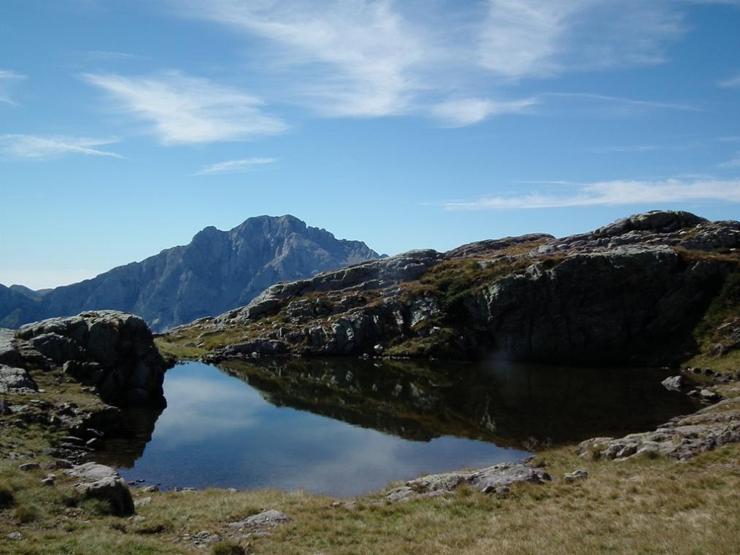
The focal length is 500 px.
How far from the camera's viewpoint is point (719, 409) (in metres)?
48.0

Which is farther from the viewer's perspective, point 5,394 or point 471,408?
point 471,408

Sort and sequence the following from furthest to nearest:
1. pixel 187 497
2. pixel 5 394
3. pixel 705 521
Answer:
pixel 5 394 → pixel 187 497 → pixel 705 521

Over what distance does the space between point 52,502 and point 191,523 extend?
20.1 ft

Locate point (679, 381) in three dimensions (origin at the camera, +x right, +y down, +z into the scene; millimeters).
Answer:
(42466, 14339, 68312)

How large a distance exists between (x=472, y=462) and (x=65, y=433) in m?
33.5

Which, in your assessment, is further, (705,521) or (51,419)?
(51,419)

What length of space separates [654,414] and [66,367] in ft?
212

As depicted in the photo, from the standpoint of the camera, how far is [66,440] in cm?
3984

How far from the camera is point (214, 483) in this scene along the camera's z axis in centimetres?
3684

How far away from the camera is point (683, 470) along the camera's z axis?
2748 cm

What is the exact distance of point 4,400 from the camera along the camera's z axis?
135 ft

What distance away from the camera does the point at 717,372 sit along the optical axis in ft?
247

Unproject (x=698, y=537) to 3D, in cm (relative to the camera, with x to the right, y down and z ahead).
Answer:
(1034, 821, 1566)

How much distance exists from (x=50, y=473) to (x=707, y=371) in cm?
8577

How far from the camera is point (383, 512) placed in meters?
24.6

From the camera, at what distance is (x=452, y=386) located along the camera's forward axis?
75.4 meters

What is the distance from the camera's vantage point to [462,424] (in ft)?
177

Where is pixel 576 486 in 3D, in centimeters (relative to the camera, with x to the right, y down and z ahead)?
(1107, 1125, 2670)

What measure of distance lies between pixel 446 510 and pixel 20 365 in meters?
48.8

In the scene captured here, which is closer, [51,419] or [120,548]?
[120,548]

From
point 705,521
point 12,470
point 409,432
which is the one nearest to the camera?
point 705,521

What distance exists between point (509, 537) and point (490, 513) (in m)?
4.48
